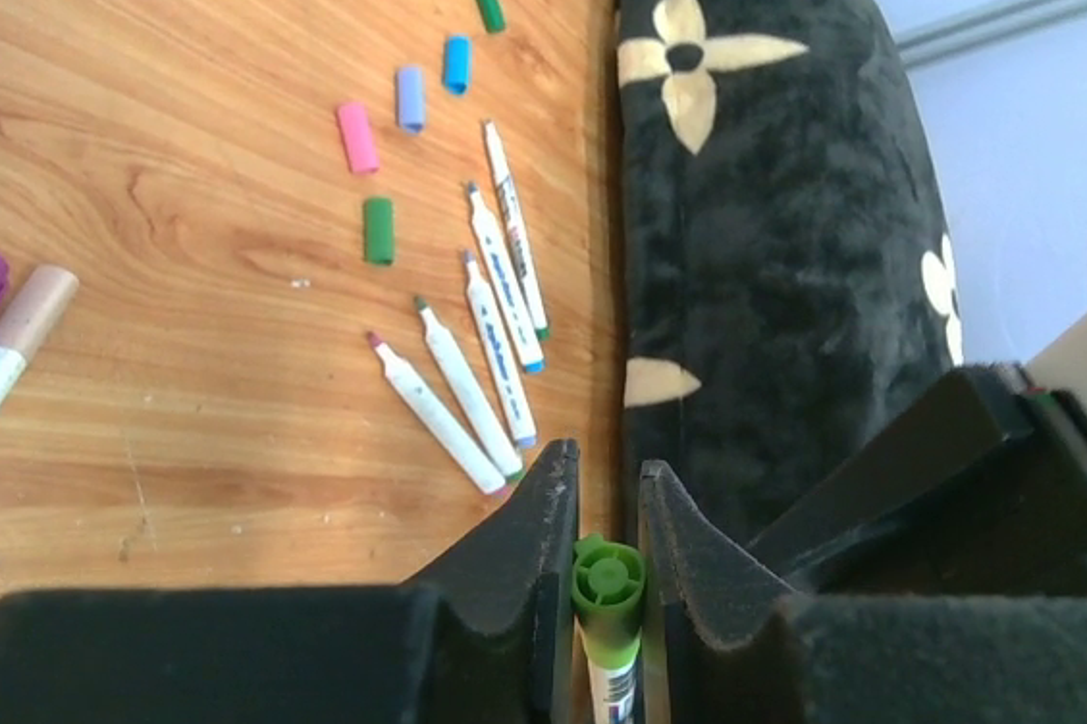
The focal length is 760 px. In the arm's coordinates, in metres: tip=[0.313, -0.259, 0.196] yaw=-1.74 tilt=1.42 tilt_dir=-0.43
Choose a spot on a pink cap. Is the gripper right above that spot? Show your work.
Pink cap: pixel (353, 116)
Spot straight below the gripper: (116, 540)
Offset right in the picture: about 0.042 m
Offset up in the picture: about 0.199 m
Picture right, in the arm's axes = (cos(yaw), sin(yaw)) = (cos(-1.74), sin(-1.74)) = (-0.168, -0.986)
Picture up, in the arm's axes = (-sin(yaw), cos(yaw)) = (0.986, -0.168)
Move = offset right * picture right + offset up * picture up = 0.042 * (-0.168, -0.986) + 0.199 * (0.986, -0.168) = (0.189, -0.075) m
Goal = tip + move = (0.313, -0.259) + (0.189, -0.075) = (0.502, -0.334) m
Distance to move = sqrt(0.189^2 + (-0.075)^2) = 0.203 m
Lined up (within 0.02 m)? 0.203 >= 0.02, so no
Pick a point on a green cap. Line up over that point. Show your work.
Green cap: pixel (609, 568)
Spot straight below the gripper: (116, 540)
Offset right in the picture: about -0.017 m (measured in the arm's xy plane; from this camera angle, the point appears right of the landing spot)
Offset up in the picture: about -0.022 m
Picture right, in the arm's axes = (cos(yaw), sin(yaw)) = (cos(-1.74), sin(-1.74)) = (-0.168, -0.986)
Picture up, in the arm's axes = (-sin(yaw), cos(yaw)) = (0.986, -0.168)
Move = offset right * picture right + offset up * picture up = -0.017 * (-0.168, -0.986) + (-0.022) * (0.986, -0.168) = (-0.019, 0.020) m
Goal = tip + move = (0.313, -0.259) + (-0.019, 0.020) = (0.294, -0.239) m
Distance to move = sqrt((-0.019)^2 + 0.020^2) = 0.028 m
Lined up already (within 0.02 m)? 0.028 >= 0.02, so no
